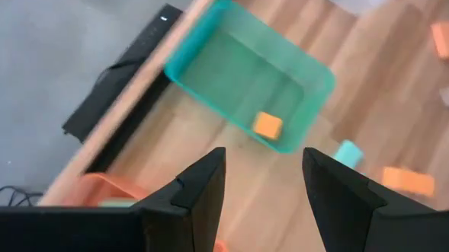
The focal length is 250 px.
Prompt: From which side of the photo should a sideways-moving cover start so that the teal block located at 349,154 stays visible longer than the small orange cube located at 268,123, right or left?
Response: left

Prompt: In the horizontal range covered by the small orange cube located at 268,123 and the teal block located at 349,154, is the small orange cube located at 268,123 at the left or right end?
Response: left

